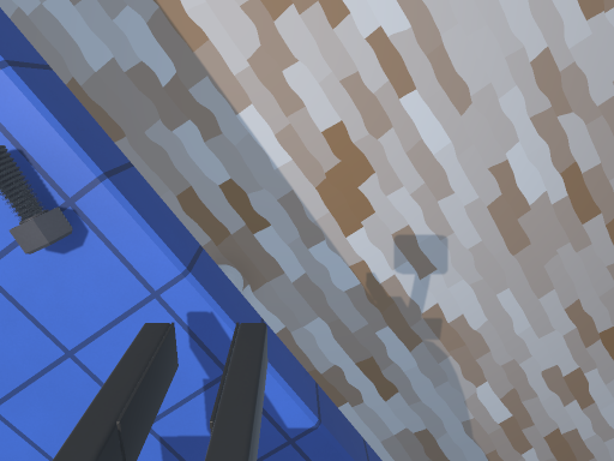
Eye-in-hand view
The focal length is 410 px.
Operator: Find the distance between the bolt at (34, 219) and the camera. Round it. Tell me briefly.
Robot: The camera is 13 cm from the bolt at (34, 219).
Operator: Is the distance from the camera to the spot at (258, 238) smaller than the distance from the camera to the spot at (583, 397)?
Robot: yes
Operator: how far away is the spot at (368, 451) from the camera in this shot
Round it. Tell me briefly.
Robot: Close to 21 cm.
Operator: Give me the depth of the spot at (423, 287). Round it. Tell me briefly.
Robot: It's 95 cm away.
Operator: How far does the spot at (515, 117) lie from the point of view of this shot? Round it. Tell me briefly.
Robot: 84 cm.
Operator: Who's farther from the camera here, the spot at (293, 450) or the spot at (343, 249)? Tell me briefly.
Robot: the spot at (343, 249)
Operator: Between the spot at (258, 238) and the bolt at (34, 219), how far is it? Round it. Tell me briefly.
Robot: It comes to 77 cm.
